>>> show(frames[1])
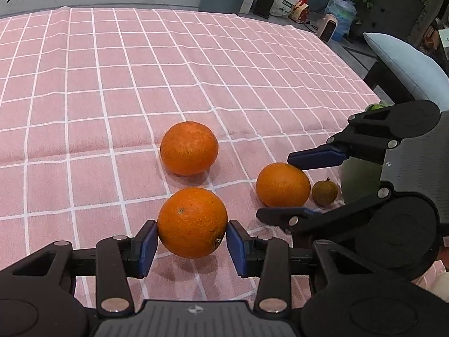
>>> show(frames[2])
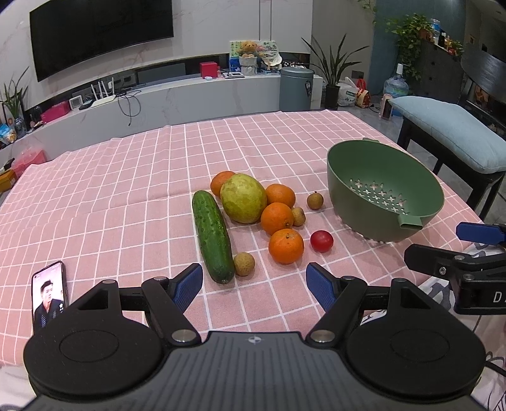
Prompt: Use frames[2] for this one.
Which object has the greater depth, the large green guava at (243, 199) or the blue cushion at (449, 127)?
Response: It would be the blue cushion.

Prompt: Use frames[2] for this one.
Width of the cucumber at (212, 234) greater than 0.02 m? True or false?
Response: true

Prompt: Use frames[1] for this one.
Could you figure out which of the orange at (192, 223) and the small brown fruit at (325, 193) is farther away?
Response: That would be the small brown fruit.

